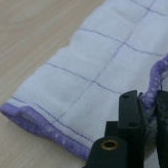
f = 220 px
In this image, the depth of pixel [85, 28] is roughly 21.0 cm.
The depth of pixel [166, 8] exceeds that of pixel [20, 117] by 4.1 cm.
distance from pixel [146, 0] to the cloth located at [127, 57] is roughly 7.7 cm
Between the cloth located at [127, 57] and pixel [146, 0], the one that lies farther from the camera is pixel [146, 0].
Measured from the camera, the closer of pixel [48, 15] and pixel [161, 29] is pixel [161, 29].
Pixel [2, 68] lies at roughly 20.2 cm from the camera.
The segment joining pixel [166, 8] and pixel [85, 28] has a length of 7.9 cm.
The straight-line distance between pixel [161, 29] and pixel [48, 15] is 11.4 cm.
